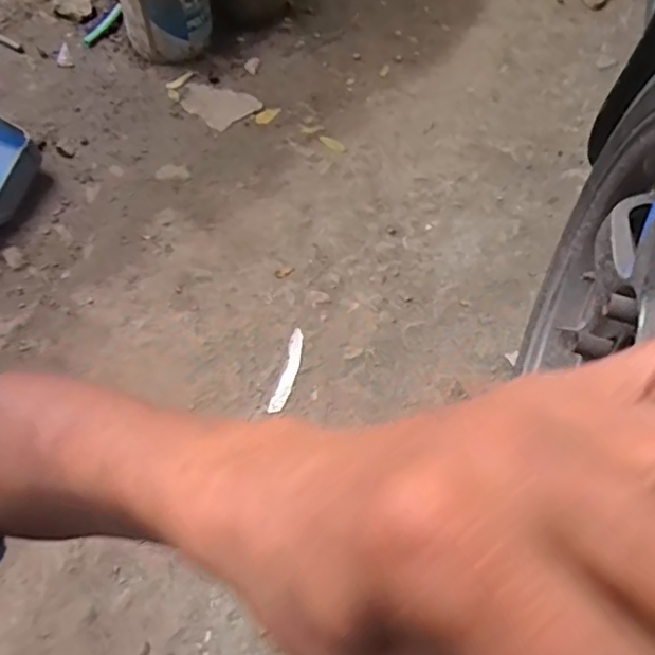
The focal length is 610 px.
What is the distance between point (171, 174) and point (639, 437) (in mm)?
913

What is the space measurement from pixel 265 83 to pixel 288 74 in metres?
0.05

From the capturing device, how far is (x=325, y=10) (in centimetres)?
117.1

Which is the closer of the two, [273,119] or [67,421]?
[67,421]

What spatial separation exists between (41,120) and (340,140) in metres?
0.51

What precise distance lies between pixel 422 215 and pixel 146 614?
0.61m

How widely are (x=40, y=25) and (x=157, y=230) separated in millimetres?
596

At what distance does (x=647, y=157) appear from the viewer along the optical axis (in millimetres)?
535

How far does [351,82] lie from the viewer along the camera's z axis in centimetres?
110.5

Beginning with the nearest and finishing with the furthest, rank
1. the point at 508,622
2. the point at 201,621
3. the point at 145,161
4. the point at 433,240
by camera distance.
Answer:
the point at 508,622 < the point at 201,621 < the point at 433,240 < the point at 145,161

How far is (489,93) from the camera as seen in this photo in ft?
3.48

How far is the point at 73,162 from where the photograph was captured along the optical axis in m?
0.98

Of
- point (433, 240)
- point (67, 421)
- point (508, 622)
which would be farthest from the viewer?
point (433, 240)

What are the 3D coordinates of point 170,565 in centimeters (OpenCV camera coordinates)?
(-16.9, 25.4, 69.0)

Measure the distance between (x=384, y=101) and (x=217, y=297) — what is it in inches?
20.08

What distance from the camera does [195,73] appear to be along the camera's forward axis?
1077 mm

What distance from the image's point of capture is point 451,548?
0.09 metres

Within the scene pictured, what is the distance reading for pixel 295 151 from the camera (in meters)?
0.99

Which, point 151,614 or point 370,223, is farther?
point 370,223

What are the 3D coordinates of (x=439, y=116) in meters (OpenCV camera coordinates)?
(0.193, -0.363, 1.017)

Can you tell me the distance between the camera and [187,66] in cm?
109.8

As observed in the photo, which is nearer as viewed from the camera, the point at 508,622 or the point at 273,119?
the point at 508,622

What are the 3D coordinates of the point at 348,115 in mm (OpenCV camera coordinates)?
(38, -378, 1055)
